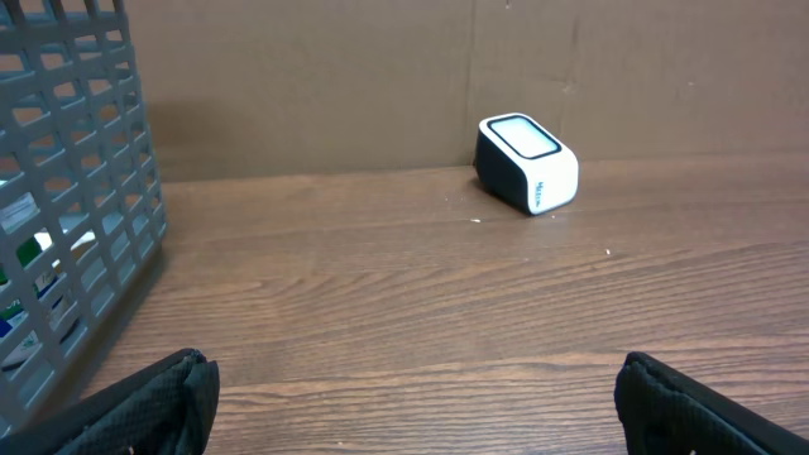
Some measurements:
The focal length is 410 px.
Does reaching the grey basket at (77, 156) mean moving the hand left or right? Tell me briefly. From what I can see, left.
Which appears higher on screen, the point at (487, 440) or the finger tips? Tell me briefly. In the 2D image, the finger tips appear higher than the point at (487, 440).
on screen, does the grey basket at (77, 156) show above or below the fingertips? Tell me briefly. In the photo, the grey basket at (77, 156) is above the fingertips.
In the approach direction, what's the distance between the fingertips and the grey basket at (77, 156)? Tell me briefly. Close to 7.0 inches.
